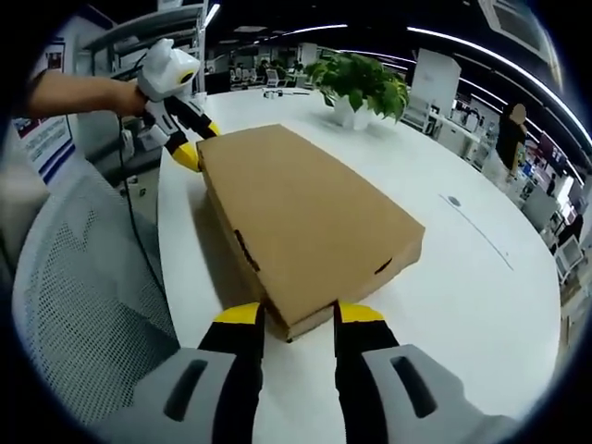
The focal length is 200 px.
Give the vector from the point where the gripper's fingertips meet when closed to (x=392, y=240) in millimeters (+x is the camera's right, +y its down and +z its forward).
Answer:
(64, -38, 13)

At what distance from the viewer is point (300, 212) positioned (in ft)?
0.525

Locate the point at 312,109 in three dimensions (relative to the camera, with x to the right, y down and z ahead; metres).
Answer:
(0.072, -0.517, 0.823)

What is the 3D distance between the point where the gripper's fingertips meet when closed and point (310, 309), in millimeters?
26

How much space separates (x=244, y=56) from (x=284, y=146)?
6745mm

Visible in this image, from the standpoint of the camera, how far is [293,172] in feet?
0.668

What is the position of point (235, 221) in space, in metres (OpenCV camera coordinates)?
(-0.049, 0.002, 0.151)

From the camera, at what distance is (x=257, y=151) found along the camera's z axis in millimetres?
237

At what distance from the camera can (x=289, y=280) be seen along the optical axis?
0.116 metres

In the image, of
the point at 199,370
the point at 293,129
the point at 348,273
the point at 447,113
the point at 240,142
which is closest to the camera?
the point at 199,370

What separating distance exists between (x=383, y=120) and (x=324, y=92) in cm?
39.5

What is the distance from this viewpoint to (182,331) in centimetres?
15.4

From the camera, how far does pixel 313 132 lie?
0.571m

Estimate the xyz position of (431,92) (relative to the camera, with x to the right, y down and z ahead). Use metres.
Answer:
(3.541, -3.333, 3.387)

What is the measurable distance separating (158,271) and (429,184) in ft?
1.942

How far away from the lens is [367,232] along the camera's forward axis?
0.146 m

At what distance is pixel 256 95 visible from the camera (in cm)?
108.1

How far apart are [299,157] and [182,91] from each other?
0.214 metres

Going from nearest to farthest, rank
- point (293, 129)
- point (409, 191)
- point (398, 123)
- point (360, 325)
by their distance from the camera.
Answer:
1. point (360, 325)
2. point (409, 191)
3. point (293, 129)
4. point (398, 123)

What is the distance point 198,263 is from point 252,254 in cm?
13.2

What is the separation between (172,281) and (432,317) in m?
0.326

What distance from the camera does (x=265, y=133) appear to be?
27.9cm

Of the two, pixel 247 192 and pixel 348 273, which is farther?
pixel 247 192

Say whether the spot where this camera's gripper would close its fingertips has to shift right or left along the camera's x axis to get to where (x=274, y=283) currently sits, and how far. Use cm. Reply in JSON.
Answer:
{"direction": "left", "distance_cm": 2.5}

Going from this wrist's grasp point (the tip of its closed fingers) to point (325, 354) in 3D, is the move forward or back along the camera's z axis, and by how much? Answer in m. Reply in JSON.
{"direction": "forward", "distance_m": 0.028}

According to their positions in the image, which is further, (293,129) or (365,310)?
(293,129)

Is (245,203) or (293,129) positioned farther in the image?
(293,129)
